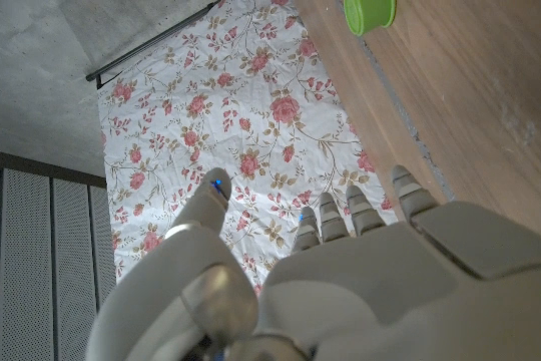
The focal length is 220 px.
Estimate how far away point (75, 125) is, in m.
1.085
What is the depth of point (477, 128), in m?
0.175
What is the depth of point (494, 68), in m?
0.141
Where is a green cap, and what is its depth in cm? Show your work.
Pixel: (368, 15)
Edges: (346, 18), (394, 18)
Size in the image = 394 − 346 = 48 px
Actual size ≈ 4.7 cm
Distance = focal length × actual size ÷ size in the image = 220 × 4.7 ÷ 48 = 21.5 cm
